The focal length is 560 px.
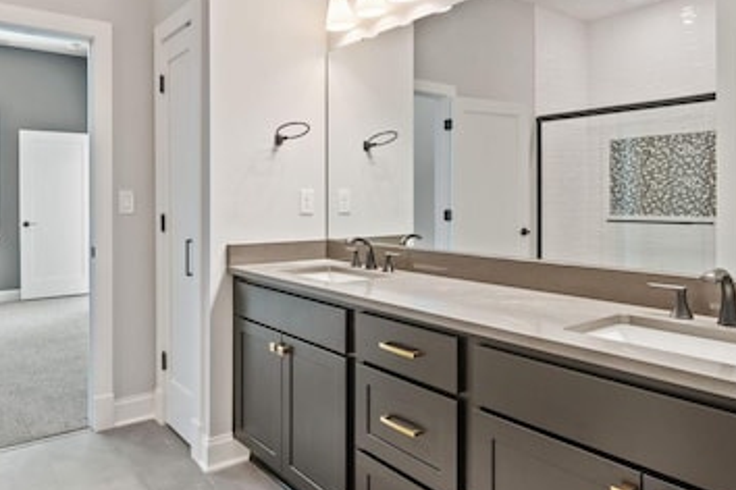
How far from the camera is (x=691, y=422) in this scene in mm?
1150

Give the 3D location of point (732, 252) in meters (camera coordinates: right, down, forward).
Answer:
(0.97, 0.01, 1.62)

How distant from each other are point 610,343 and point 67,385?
339cm

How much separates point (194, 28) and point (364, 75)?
860 millimetres

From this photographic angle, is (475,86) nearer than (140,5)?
Yes

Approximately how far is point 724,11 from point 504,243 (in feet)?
3.25

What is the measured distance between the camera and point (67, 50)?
6023 mm

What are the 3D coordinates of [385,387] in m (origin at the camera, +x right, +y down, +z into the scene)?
(0.04, 0.44, 1.82)

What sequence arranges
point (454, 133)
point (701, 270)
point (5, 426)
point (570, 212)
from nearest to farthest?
1. point (701, 270)
2. point (570, 212)
3. point (454, 133)
4. point (5, 426)

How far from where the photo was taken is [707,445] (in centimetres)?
113

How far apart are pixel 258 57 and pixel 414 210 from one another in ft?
3.39

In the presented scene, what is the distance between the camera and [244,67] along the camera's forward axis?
2.52 meters

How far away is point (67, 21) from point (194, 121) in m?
0.92

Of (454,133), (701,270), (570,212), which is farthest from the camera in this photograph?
(454,133)

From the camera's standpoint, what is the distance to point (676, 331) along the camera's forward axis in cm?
158

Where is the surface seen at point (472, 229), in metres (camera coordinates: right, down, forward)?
(0.41, -0.07, 2.33)

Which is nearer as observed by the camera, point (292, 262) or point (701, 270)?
point (701, 270)

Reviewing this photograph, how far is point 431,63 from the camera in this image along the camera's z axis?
2482mm

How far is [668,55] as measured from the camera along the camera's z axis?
1.73 m

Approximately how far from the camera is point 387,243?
269cm

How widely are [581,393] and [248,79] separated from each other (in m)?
1.94

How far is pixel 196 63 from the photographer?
2.52 meters
